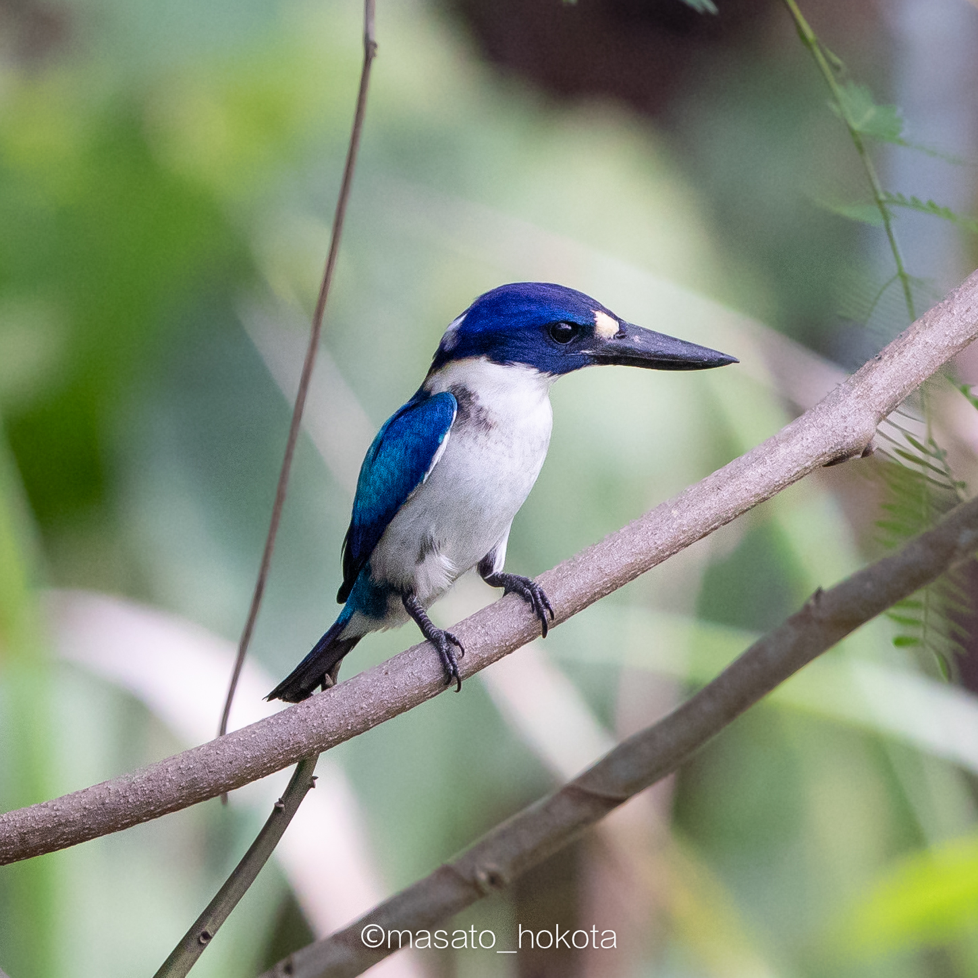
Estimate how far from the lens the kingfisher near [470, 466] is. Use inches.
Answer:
Estimated at 17.2 in.
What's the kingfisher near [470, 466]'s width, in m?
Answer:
Around 0.069 m, I'd say.
